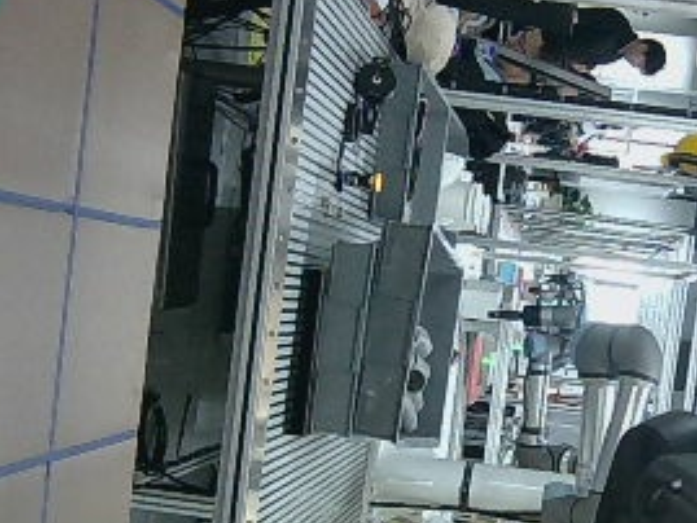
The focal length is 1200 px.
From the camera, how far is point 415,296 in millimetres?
2284

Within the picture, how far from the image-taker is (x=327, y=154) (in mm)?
2245

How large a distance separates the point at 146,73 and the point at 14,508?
19.02 inches

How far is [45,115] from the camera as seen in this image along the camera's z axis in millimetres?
1116

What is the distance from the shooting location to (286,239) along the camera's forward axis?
6.644 ft

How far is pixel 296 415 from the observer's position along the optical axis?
2.219 meters

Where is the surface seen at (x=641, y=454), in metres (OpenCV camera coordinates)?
(0.087, 0.058, 0.350)

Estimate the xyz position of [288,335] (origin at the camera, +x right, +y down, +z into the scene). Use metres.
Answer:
(-0.104, 0.131, 2.140)

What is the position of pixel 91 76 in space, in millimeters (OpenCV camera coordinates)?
(-239, -173, 1202)

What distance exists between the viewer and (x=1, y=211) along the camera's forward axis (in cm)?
105.2

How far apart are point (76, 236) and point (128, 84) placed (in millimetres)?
185

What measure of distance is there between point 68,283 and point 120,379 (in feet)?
0.609

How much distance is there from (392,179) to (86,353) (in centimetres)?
142.6

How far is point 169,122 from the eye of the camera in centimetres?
141.4

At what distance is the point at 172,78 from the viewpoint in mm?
1410

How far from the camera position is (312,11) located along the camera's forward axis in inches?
79.85

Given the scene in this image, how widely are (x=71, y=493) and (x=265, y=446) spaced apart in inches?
31.28
